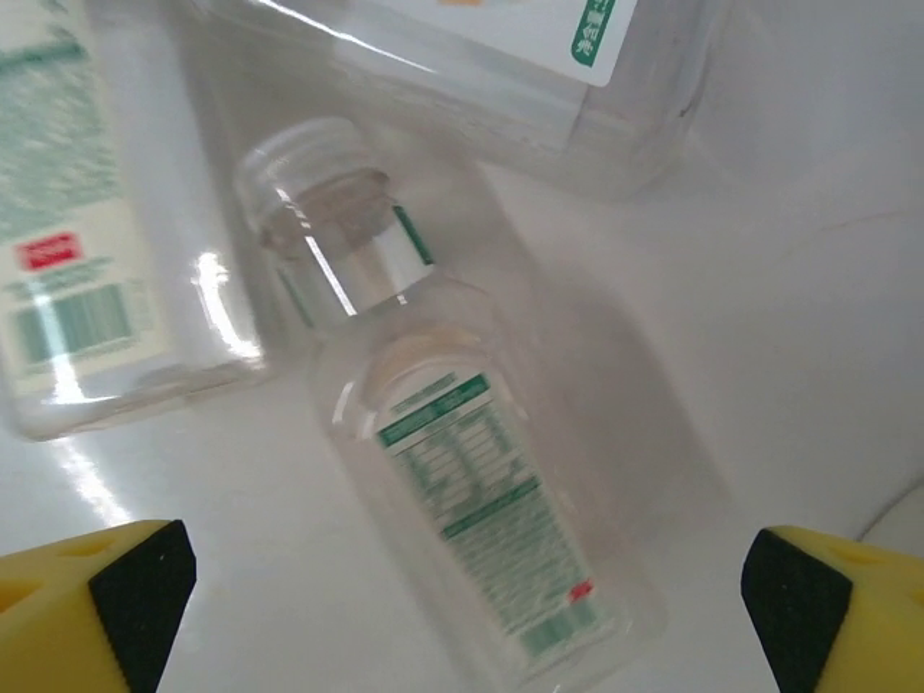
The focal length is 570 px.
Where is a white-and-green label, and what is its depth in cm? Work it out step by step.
Position in the image: (456, 448)
Edge pixels: (420, 389), (581, 641)
Size in the image = √((581 − 420)² + (641 − 389)²) = 299 px
Actual size ≈ 7.4 cm
Distance = focal length × actual size ÷ size in the image = 570 × 7.4 ÷ 299 = 14.1 cm
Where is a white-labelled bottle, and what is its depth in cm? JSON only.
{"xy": [493, 513], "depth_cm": 13.6}
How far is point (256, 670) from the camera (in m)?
0.194
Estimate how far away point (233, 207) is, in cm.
14.7
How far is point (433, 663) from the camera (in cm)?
19.5
